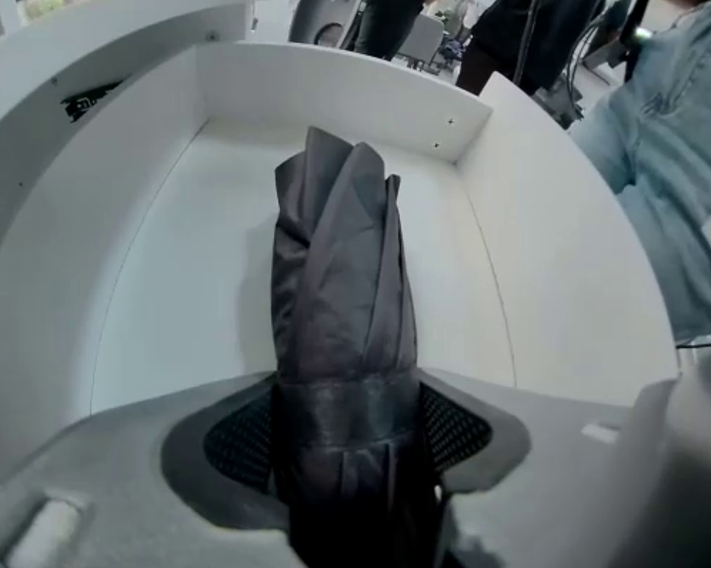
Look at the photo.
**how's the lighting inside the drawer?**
bright and fairly even

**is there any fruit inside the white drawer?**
no, there's no fruit in the drawer.

**Which is nearer to the camera, would you say: the surface at (271, 120) or the umbrella at pixel (340, 280)?**
umbrella at pixel (340, 280)

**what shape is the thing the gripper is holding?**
long and roughly cylindrical

